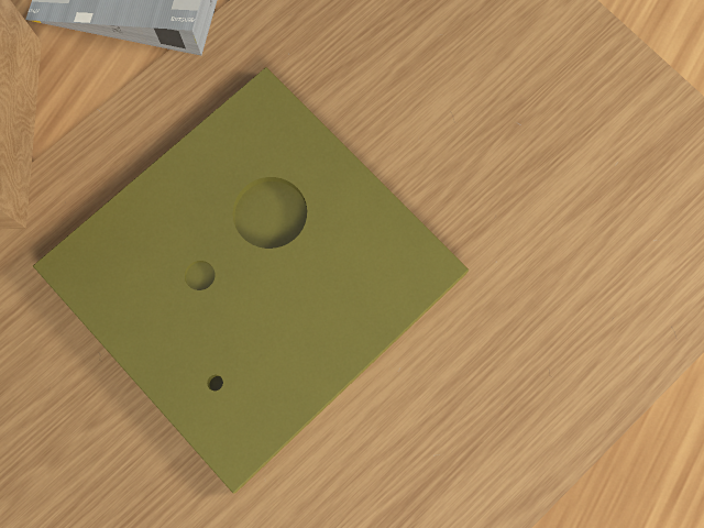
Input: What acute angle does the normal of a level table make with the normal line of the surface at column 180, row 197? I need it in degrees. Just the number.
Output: 0
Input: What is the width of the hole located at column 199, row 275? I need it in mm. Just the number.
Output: 15
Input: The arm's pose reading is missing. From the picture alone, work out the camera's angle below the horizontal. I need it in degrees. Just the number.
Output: 77
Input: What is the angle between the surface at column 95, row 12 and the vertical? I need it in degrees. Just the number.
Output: 74
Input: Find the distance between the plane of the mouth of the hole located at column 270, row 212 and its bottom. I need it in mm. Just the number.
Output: 7
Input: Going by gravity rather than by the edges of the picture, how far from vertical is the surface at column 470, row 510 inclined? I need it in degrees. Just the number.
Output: 90
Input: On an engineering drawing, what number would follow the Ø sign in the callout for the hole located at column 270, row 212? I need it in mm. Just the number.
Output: 37
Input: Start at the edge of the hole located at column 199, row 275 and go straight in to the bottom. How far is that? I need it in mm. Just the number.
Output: 3
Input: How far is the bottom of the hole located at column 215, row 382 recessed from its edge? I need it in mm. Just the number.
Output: 7
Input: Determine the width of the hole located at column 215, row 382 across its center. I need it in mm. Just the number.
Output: 8
